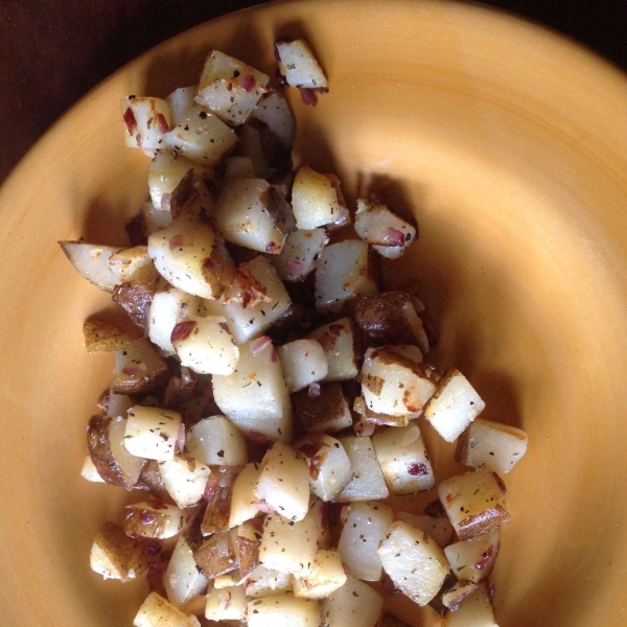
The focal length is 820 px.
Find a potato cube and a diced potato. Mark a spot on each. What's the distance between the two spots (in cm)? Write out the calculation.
Potato cube: at (413, 561), depth ~ 26.4 cm
Diced potato: at (256, 393), depth ~ 25.5 cm
Offset in the image plane ~ 7.4 cm
Depth offset = 26.4 - 25.5 = 0.9 cm
Straight-line distance = sqrt(offset in the image plane**2 + depth offset**2) = sqrt(7.4**2 + 0.9**2) = 7.5 cm
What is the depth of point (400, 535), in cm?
26.4
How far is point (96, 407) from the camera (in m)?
0.29
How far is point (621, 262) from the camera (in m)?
0.25
